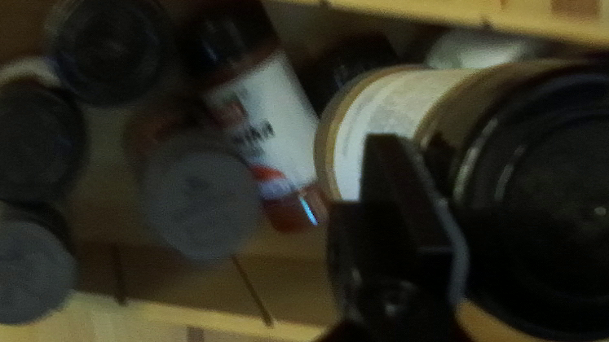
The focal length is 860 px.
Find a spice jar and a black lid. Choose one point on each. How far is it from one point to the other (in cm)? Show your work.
Spice jar: at (238, 62), depth ≈ 37.1 cm
Black lid: at (108, 50), depth ≈ 29.2 cm
Gap across the image ≈ 4.9 cm
Depth gap = 37.1 - 29.2 = 7.9 cm
Distance = √(gap across the image² + depth gap²) = √(4.9² + 7.9²) = 9.3 cm
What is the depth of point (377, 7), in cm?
32.3
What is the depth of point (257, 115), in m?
0.376
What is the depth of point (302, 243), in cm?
44.3
